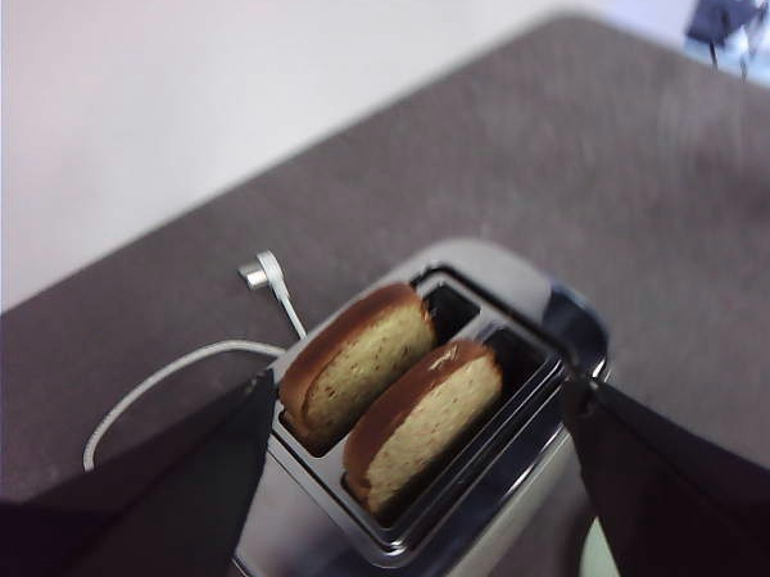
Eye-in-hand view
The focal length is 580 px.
TCP correction for the toaster seen at x=436, y=473 (centimeters; count right and up as positive) = [+1, -13]
fingertip approach distance the toaster seen at x=436, y=473 (centimeters) = 13
